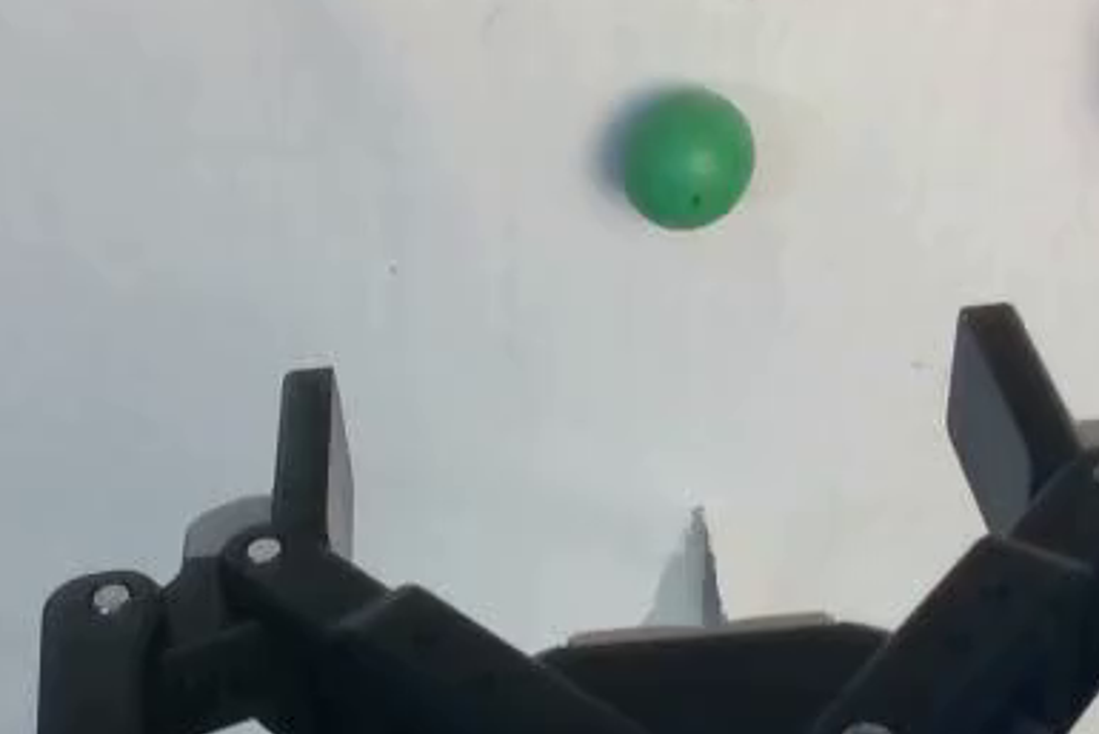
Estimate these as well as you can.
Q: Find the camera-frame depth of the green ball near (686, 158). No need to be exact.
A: 55 cm
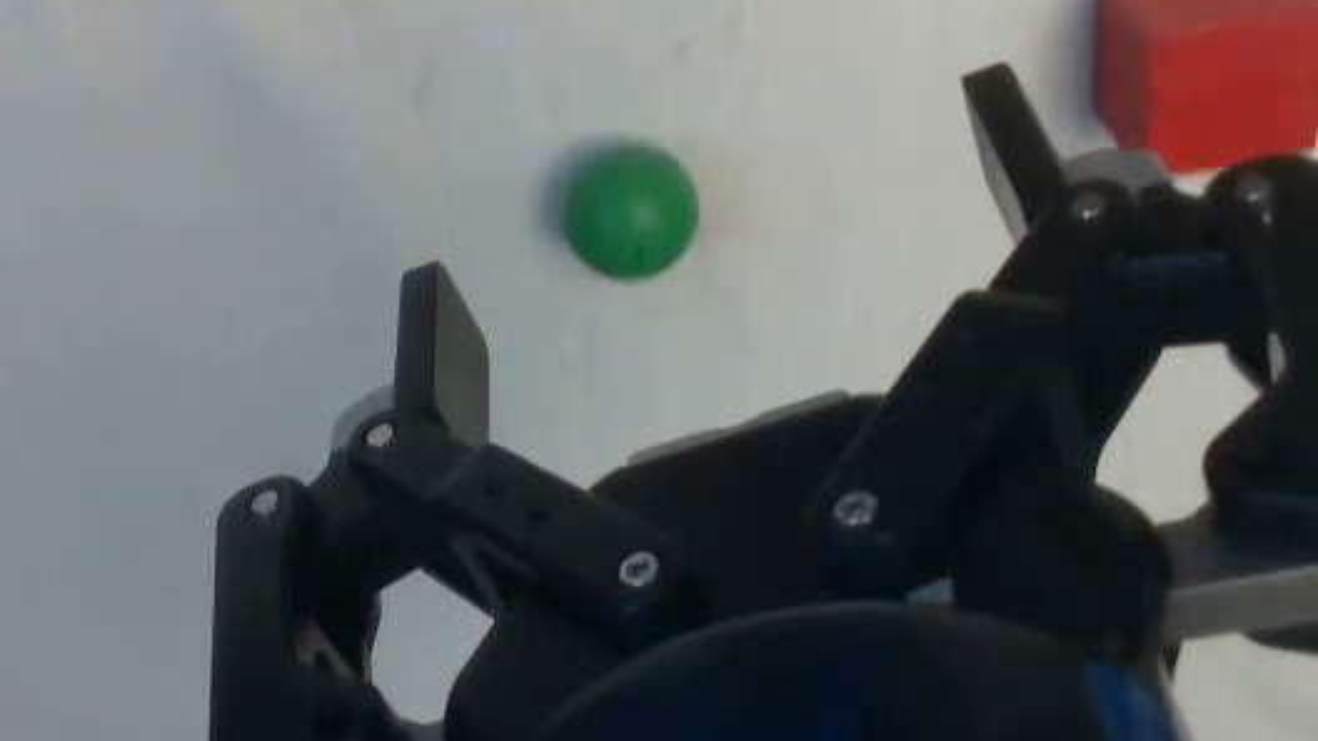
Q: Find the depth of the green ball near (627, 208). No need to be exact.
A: 47 cm
